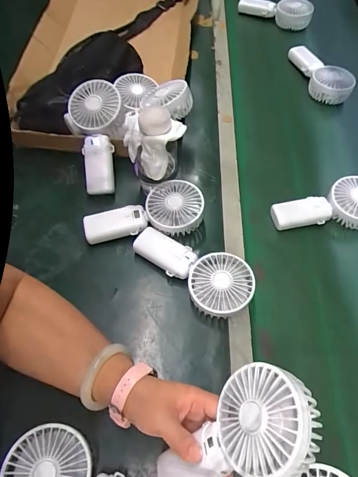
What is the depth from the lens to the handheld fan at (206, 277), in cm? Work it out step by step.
Edge pixels: (149, 226), (242, 310)
Actual span across the view ≈ 18.1 cm
Span in pixels = sqrt((242 - 149)^2 + (310 - 226)^2) = 125 px
Focal length ≈ 340 px
Depth = focal length * actual span / span in pixels = 340 * 18.1 / 125 = 49.2 cm
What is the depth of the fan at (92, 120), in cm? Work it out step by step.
Edge pixels: (98, 79), (89, 195)
Actual span across the view ≈ 19.6 cm
Span in pixels = sqrt((98 - 89)^2 + (195 - 79)^2) = 116 px
Depth = focal length * actual span / span in pixels = 340 * 19.6 / 116 = 57.4 cm
